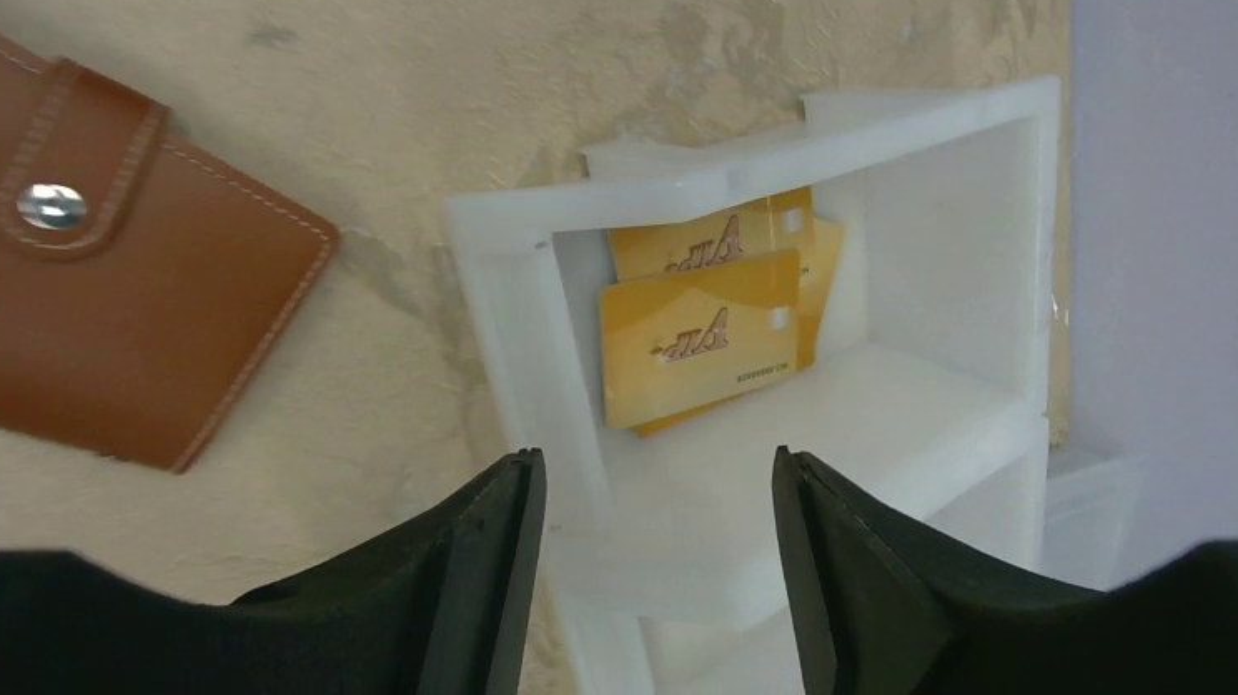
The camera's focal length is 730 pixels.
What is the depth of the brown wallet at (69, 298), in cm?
16.8
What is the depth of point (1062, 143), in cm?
35.9
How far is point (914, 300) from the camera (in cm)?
28.7
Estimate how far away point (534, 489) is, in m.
0.131
